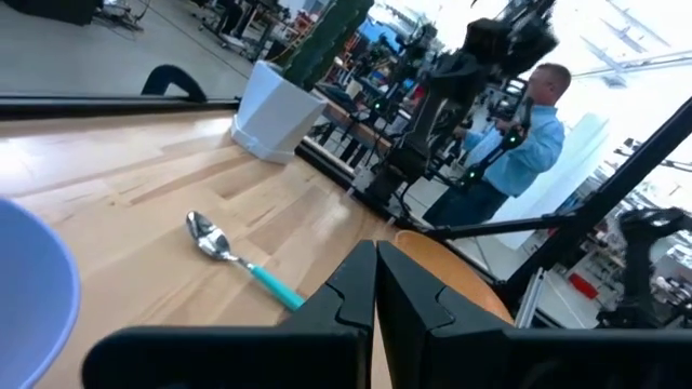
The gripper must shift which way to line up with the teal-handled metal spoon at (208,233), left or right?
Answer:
left
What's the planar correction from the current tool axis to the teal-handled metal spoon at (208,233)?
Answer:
0.155 meters left, 0.101 meters down
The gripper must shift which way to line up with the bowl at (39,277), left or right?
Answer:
left
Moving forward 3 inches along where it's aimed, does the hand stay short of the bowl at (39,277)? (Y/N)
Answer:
N
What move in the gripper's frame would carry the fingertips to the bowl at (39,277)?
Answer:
0.161 meters left, 0.039 meters down, 0.049 meters forward
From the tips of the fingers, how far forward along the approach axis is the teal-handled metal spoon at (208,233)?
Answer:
0.226 meters
